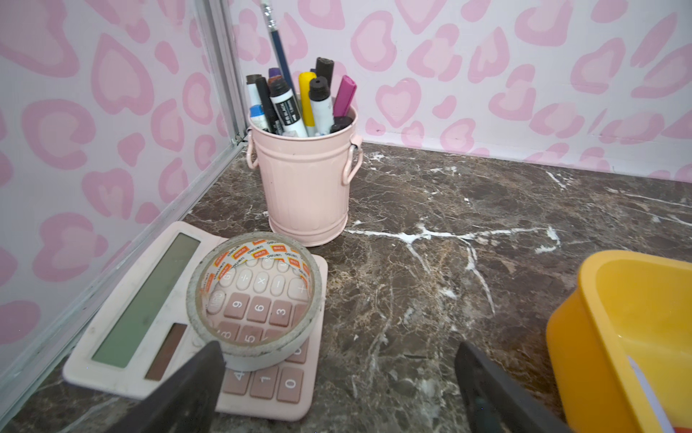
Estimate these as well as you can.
How far left or right should I steer the arm to line up with the calculator near (150,318) in centimeters? Roughly is fine. Number only. Count right as positive.
-13
Need the left-right offset of the tape roll near (254,300) wrt the fingertips. I need it in centimeters. Roughly is fine. Number only. Count right as positive.
-7
How far to go forward till I'm level with the tape roll near (254,300) in centimeters? Roughly is fine. Number only.
8
